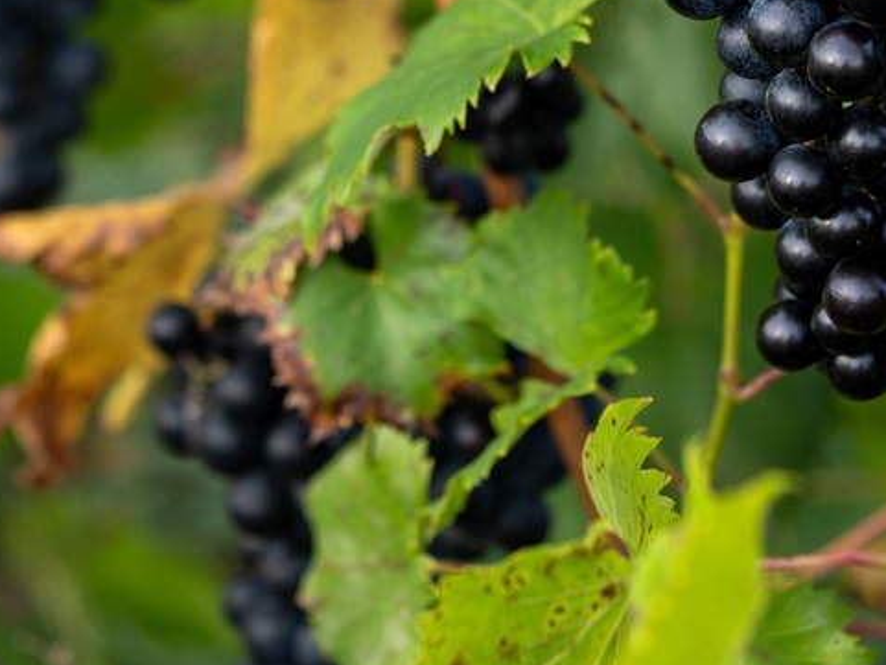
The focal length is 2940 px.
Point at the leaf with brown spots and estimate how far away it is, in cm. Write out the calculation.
Pixel: (98, 314)
Endpoints: (24, 478), (185, 186)
Span in pixels = √((185 - 24)² + (478 - 186)²) = 333 px
Actual span ≈ 9.0 cm
Depth = focal length · actual span / span in pixels = 2940 · 9.0 / 333 = 79.5 cm
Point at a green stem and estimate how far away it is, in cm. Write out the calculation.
Pixel: (728, 345)
Endpoints: (710, 483), (739, 225)
Span in pixels = √((739 - 710)² + (483 - 225)²) = 260 px
Actual span ≈ 5.9 cm
Depth = focal length · actual span / span in pixels = 2940 · 5.9 / 260 = 66.7 cm
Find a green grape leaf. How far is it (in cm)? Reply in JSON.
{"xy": [481, 46], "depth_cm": 66.7}
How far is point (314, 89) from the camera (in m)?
0.81
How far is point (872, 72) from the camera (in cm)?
56.9
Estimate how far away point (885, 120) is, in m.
0.58
